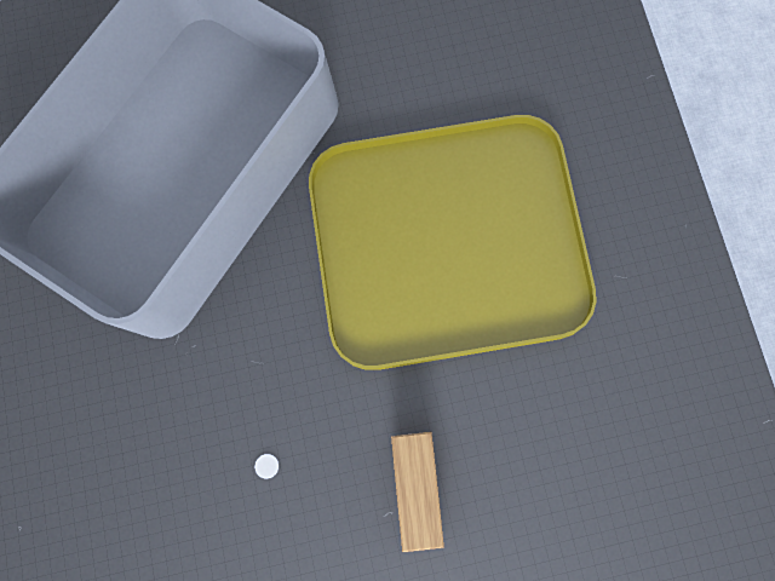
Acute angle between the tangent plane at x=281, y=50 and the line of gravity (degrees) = 0
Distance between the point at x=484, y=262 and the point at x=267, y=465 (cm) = 24.4
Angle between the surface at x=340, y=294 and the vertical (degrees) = 90
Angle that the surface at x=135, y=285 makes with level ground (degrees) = 0
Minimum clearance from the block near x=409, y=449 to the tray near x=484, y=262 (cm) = 5.4
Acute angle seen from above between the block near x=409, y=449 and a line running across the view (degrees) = 84
